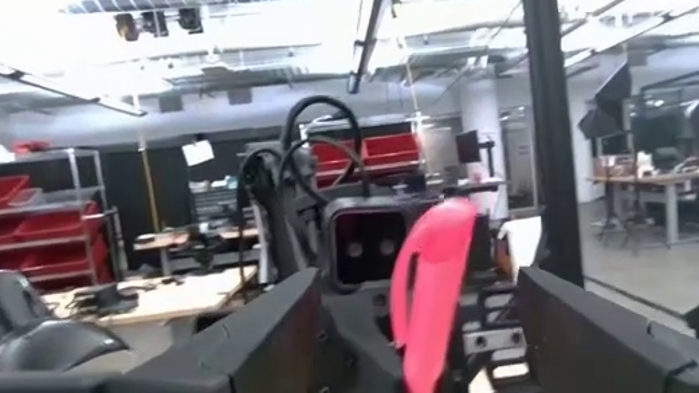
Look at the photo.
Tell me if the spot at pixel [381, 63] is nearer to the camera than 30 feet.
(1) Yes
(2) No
(1)
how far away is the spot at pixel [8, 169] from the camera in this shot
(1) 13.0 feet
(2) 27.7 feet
(1)
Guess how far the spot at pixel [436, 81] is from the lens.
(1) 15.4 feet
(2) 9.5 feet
(1)
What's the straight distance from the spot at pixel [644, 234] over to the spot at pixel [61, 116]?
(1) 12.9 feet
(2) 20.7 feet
(2)
